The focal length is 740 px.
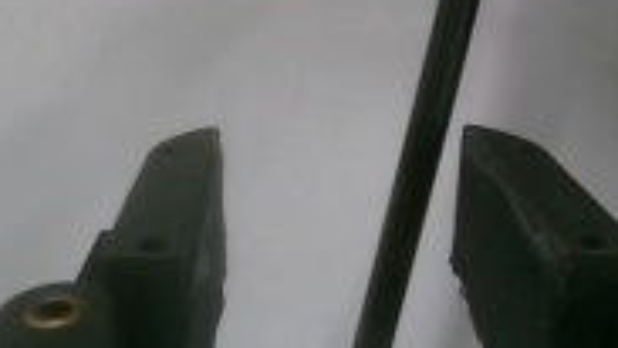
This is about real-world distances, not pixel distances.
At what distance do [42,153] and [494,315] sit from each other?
0.166m

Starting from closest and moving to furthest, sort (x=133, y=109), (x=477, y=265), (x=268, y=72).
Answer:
(x=477, y=265)
(x=133, y=109)
(x=268, y=72)

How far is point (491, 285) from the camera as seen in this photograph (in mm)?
93

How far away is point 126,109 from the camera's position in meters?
0.239

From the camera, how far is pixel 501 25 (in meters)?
0.313

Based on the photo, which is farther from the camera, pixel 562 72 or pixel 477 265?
pixel 562 72

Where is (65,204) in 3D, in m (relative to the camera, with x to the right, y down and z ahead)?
(-0.070, 0.009, 0.208)

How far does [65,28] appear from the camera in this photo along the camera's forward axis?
0.861 feet

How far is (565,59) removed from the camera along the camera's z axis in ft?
0.997

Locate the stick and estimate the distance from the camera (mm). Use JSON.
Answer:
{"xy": [423, 143], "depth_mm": 94}

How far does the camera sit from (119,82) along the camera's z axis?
24.8cm

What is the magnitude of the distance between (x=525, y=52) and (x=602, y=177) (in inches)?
2.70

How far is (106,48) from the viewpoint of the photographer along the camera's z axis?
25.9cm

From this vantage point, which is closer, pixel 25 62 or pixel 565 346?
pixel 565 346

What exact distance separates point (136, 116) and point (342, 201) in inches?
2.86

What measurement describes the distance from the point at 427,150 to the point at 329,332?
111mm

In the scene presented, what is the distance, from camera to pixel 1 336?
0.066m

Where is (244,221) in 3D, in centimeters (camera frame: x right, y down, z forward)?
(-1.9, 1.4, 21.7)
